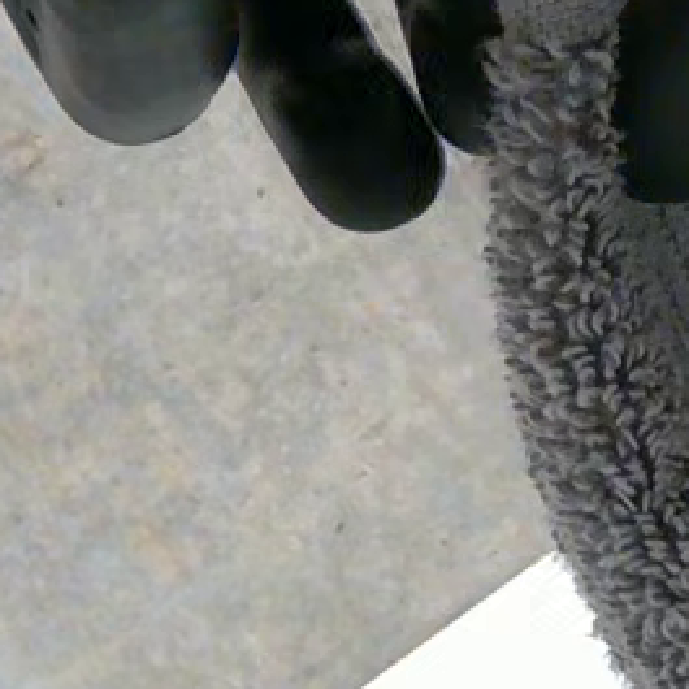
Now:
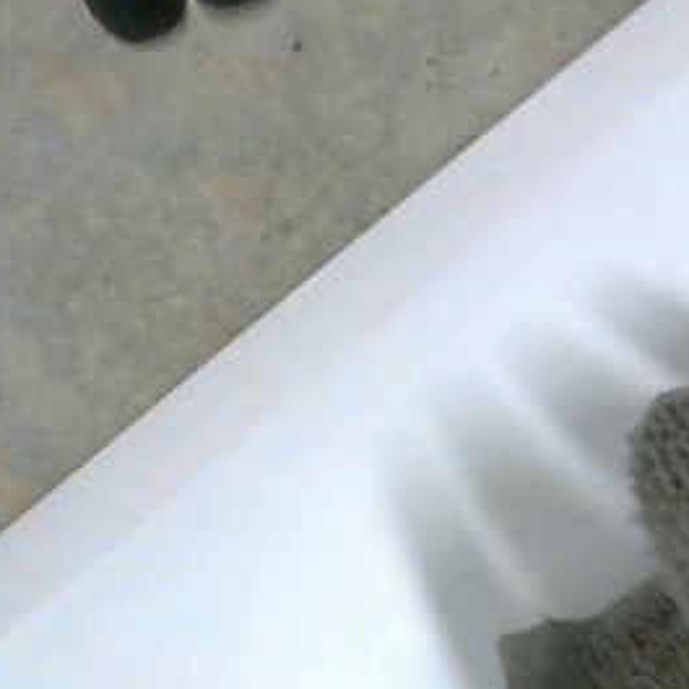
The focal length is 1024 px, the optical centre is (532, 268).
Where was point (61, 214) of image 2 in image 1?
[133, 652]
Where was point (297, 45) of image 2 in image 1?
[340, 527]
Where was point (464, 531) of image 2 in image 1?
out of view
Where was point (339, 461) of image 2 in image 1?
out of view
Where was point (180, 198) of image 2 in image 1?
[229, 644]
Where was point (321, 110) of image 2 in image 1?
[351, 578]
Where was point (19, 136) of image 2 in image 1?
[114, 588]
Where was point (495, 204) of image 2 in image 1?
out of view
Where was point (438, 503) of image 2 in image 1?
out of view
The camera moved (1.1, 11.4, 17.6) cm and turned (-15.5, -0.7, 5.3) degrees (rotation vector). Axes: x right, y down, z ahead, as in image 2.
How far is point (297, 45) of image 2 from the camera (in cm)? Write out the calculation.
Same point in image 1: (340, 527)
Lens distortion: small
Without the rotation = (340, 527) rotated by (15.5, 0.7, -5.3) degrees = (370, 260)
Shift in y = 260 - 45 = 215 px
Pixels from centre = 260 - 268 = -8 px
Depth = (focal length * move down - pixels from centre * move ahead) / shift = (1024 * 11.4 - (-8) * 17.6) / 215 = (11673.6 - (-140.8)) / 215 = 11814.4 / 215 = 55.0 cm
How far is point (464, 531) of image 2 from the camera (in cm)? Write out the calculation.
Same point in image 1: out of view, so can't triangulate
Depth by eye ~ 24.1 cm
